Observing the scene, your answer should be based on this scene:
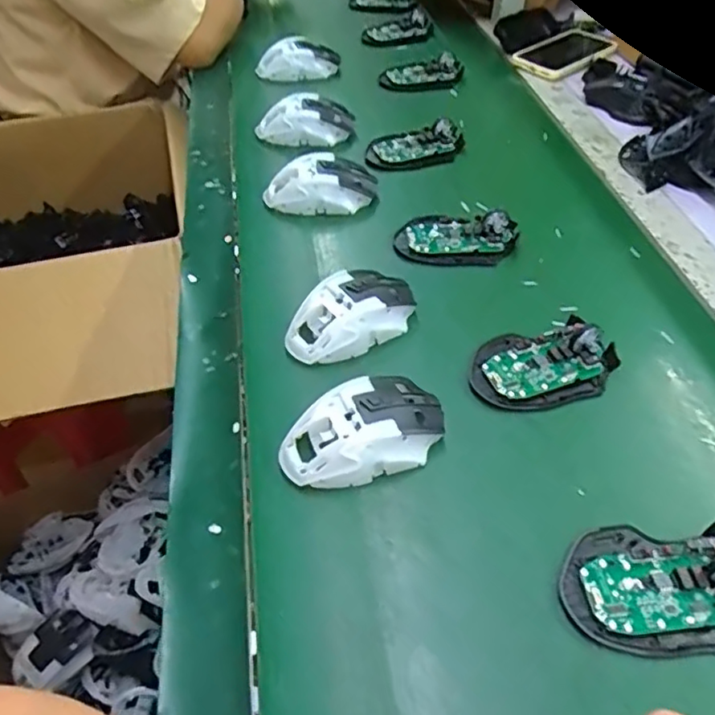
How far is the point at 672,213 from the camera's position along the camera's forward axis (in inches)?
24.53

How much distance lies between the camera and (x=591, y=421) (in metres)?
0.437

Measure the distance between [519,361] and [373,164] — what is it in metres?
0.319

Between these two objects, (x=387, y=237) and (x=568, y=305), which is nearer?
(x=568, y=305)

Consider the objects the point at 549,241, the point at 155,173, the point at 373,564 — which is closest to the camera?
the point at 373,564

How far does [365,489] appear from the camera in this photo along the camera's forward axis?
0.409 m

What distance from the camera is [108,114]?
93.7cm

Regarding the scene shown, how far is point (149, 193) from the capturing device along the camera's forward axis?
1075 mm

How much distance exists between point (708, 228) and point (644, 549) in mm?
382

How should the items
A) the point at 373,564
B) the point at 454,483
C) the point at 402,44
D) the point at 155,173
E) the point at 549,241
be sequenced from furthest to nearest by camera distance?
the point at 155,173 > the point at 402,44 > the point at 549,241 > the point at 454,483 > the point at 373,564

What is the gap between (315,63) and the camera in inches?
32.33

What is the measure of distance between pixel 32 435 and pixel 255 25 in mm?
919

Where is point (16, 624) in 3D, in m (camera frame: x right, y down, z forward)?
(-0.379, 0.297, 0.671)

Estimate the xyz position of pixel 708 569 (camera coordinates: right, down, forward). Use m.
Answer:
(0.203, 0.123, 0.349)

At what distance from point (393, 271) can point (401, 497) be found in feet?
0.731

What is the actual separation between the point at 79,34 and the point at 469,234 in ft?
2.271

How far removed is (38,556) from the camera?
0.810 metres

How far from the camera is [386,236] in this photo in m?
0.588

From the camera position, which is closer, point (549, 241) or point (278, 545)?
point (278, 545)

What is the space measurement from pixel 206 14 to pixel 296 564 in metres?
0.779

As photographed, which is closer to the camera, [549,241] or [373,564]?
[373,564]

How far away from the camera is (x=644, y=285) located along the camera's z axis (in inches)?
21.41

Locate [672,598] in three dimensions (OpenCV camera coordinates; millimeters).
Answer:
(181, 138, 346)
